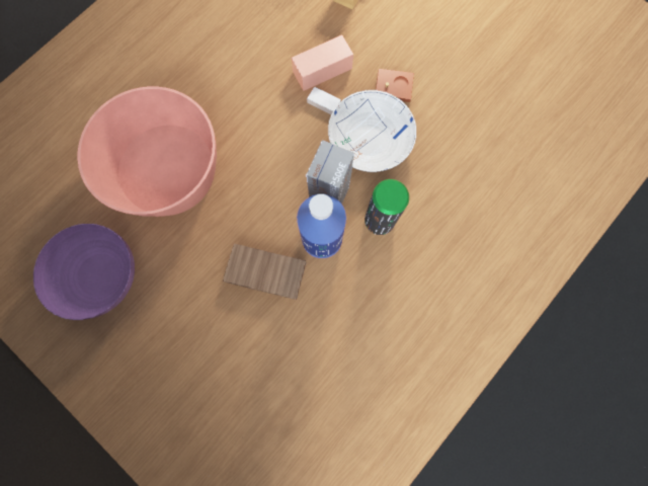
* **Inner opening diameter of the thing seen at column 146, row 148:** 8 in
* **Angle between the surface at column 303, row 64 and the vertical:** 89 deg
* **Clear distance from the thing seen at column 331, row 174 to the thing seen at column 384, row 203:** 2 in
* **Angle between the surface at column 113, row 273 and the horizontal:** 1 deg
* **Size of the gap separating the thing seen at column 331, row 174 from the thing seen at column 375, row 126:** 1 in
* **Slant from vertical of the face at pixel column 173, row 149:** 90 deg
